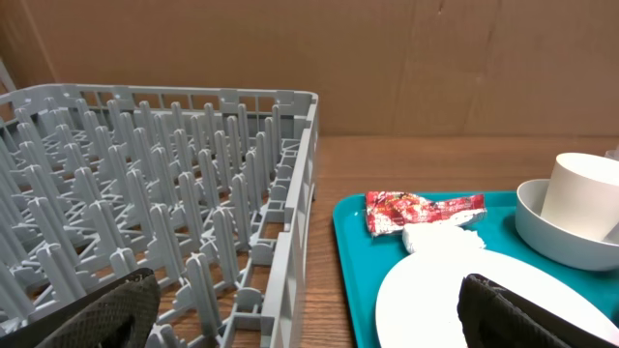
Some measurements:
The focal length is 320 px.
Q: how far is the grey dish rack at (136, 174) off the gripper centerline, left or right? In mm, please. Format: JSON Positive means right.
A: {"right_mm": -169}
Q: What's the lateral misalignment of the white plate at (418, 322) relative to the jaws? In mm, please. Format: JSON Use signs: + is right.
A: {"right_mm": 89}
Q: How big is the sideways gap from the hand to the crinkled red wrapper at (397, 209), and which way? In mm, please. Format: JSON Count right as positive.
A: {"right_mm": 99}
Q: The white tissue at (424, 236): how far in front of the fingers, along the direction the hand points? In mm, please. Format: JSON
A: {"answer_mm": 185}
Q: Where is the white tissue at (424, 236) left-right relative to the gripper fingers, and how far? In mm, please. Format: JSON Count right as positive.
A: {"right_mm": 115}
